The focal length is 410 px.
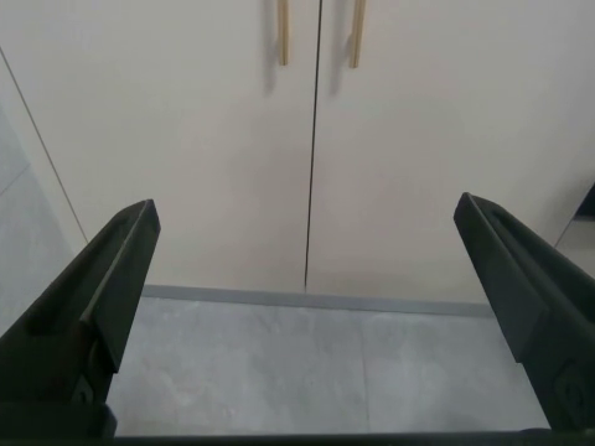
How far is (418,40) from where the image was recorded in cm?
45.7

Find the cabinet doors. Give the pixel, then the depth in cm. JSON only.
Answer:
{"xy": [321, 136], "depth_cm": 54.2}

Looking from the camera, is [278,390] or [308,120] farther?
[278,390]

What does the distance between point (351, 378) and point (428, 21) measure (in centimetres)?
59.3

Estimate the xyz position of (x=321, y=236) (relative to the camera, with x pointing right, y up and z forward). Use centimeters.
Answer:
(3.8, -2.3, 66.1)

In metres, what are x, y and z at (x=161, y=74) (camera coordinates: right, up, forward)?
(-0.171, 0.185, 0.492)

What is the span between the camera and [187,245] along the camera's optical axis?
2.251 feet

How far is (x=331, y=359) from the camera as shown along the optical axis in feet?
2.518

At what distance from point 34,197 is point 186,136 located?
274 mm

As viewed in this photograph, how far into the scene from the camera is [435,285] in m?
0.727

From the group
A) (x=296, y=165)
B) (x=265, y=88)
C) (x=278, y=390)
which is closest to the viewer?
(x=265, y=88)

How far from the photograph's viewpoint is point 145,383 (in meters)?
0.721

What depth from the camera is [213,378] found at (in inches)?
28.88

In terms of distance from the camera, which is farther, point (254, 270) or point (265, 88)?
point (254, 270)

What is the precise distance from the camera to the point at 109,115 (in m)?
0.529

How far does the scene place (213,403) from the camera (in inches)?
27.50

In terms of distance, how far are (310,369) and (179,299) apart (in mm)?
328

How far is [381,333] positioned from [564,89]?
20.79 inches
